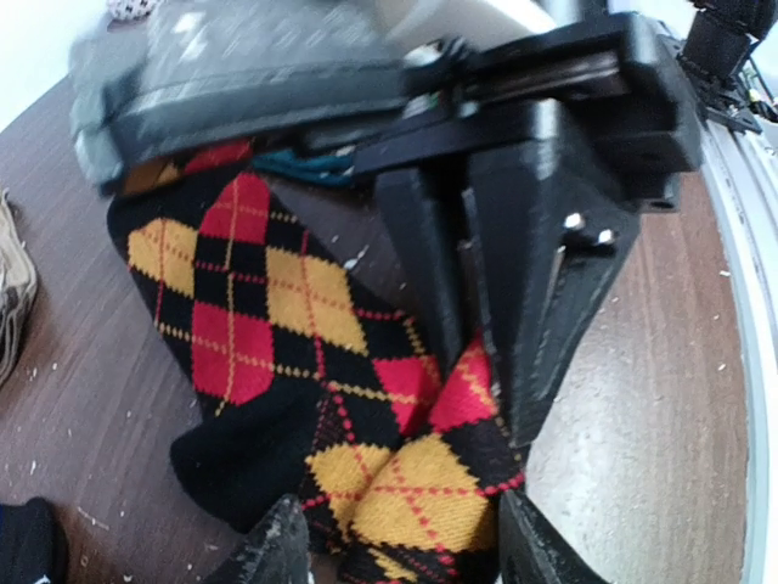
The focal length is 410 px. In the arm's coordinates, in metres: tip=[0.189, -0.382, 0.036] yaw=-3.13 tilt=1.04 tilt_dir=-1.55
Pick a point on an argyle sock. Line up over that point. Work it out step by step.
Argyle sock: at (426, 516)
Where the gripper would land: (404, 512)
Error right in the picture ≈ 0.006 m
Error up in the picture ≈ -0.001 m
Picture right, in the arm's axes = (cos(yaw), sin(yaw)) = (cos(-3.13), sin(-3.13)) = (-1.000, -0.012)
Picture up, in the arm's axes = (-sin(yaw), cos(yaw)) = (0.012, -1.000)
Move = error right · picture right + error up · picture up = 0.006 · (-1.000, -0.012) + (-0.001) · (0.012, -1.000) = (-0.006, 0.001) m
New position = tip + move = (0.189, -0.382) + (-0.006, 0.001) = (0.183, -0.381) m
Distance to move = √((-0.006)² + 0.001²) = 0.006 m
Lined up before moving (within 0.02 m)? 0.006 < 0.02, so yes
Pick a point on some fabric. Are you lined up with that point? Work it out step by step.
Fabric: at (328, 406)
Where the gripper would land: (404, 512)
Error right in the picture ≈ -0.025 m
Error up in the picture ≈ 0.034 m
Picture right, in the arm's axes = (cos(yaw), sin(yaw)) = (cos(-3.13), sin(-3.13)) = (-1.000, -0.012)
Picture up, in the arm's axes = (-sin(yaw), cos(yaw)) = (0.012, -1.000)
Move = error right · picture right + error up · picture up = -0.025 · (-1.000, -0.012) + 0.034 · (0.012, -1.000) = (0.025, -0.034) m
New position = tip + move = (0.189, -0.382) + (0.025, -0.034) = (0.214, -0.416) m
Distance to move = √(0.025² + (-0.034)²) = 0.042 m
Lined up (within 0.02 m)? 0.042 ≥ 0.02, so no
